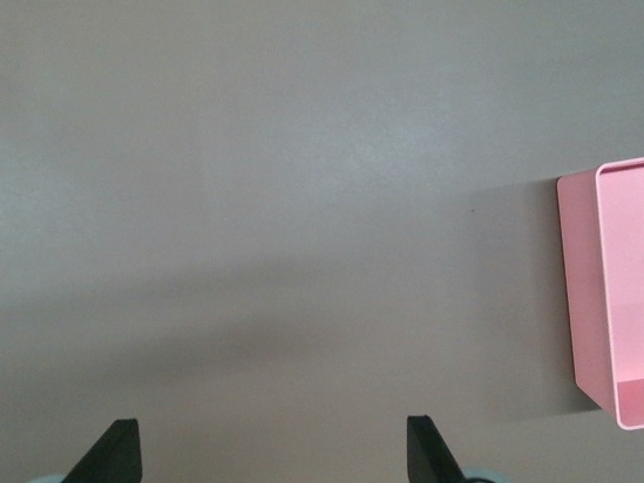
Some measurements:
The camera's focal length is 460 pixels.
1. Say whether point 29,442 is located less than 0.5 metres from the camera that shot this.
No.
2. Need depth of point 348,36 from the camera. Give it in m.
0.599 metres.
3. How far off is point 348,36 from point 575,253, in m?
0.408 metres.
